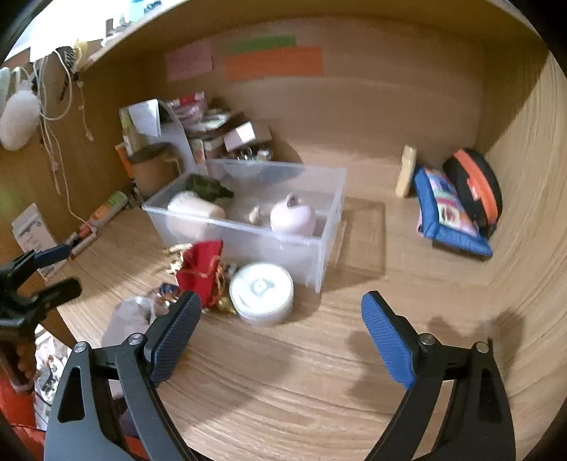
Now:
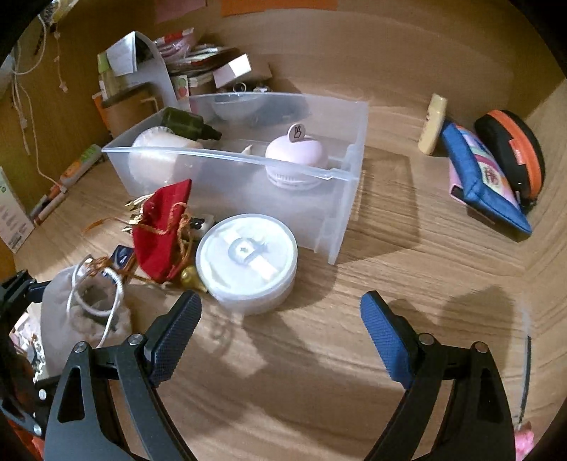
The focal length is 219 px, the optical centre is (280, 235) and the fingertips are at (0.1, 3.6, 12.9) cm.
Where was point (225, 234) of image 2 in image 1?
[247, 276]
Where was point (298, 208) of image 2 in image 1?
[294, 256]
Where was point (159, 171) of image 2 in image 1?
[190, 229]
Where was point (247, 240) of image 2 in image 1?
[262, 280]
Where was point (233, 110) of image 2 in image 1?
[241, 172]
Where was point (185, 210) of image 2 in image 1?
[220, 261]
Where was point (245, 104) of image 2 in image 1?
[250, 168]
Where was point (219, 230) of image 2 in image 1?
[242, 273]
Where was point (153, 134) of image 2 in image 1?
[184, 199]
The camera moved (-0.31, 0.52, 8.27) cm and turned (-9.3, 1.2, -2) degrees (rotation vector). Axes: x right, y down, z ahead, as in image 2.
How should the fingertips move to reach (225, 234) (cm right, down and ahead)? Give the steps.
Same point in image 1: (247, 276)
Lens distortion: small
Without the rotation = (247, 276) rotated by (9.3, -1.2, 2) degrees = (242, 239)
Shift in x = 242 − 225 = 17 px
Pixels from centre = 242 − 280 = -38 px
Depth = (focal length × move right − pixels from centre × move ahead) ÷ shift = (219 × (-0.31) − (-38) × 8.27) ÷ 17 = (-67.89 − (-314.26)) ÷ 17 = 246.37 ÷ 17 = 14.5 cm
Right of the camera = (x − centre x) × depth ÷ focal length = (225 − 280) × 14.5 ÷ 219 = -3.6 cm
Down from the camera = (y − centre y) × depth ÷ focal length = (234 − 235) × 14.5 ÷ 219 = -0.1 cm
Offset = (right, down, depth) − fingertips = (-3.6, -0.1, 14.5) − (0.1, 3.6, 12.9) = (-3.7, -3.7, 1.6) cm
Between the fingers? no
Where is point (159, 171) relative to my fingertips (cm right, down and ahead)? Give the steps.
Same point in image 1: (190, 229)
Lens distortion: too large to triangulate
Depth by eye ≈ 16.3 cm
Right of the camera ≈ -10.4 cm
Down from the camera ≈ -5.6 cm
Offset = (right, down, depth) − fingertips = (-10.4, -5.6, 16.3) − (0.1, 3.6, 12.9) = (-10.5, -9.2, 3.4) cm
Between the fingers? no
